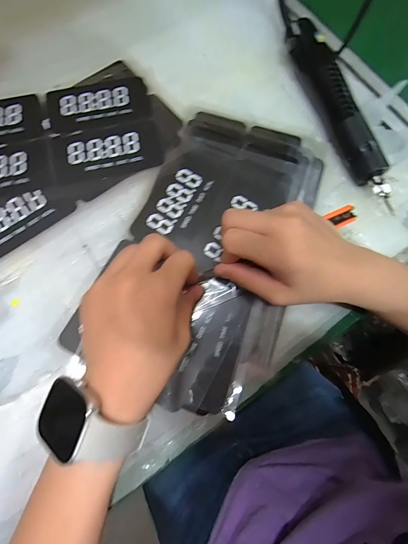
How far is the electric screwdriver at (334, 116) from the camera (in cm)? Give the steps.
Opposite edges: (295, 19), (393, 214)
Real size parallel to the image plane ≈ 22.9 cm
Apparent size = √((393 − 295)² + (214 − 19)²) = 218 px
Focal length ≈ 290 px
Depth = focal length × real size / apparent size = 290 × 22.9 / 218 = 30.5 cm
